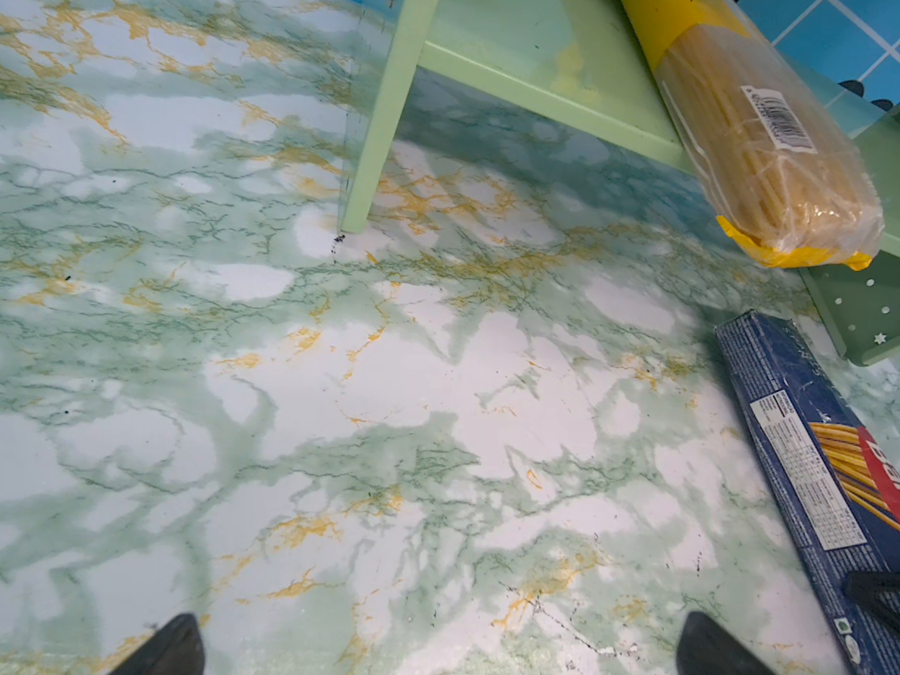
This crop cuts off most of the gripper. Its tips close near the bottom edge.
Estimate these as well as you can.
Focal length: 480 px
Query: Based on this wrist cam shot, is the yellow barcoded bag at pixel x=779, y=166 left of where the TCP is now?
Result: no
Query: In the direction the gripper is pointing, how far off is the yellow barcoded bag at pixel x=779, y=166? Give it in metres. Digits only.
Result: 0.158
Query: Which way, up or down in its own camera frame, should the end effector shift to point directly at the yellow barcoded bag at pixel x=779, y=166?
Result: up
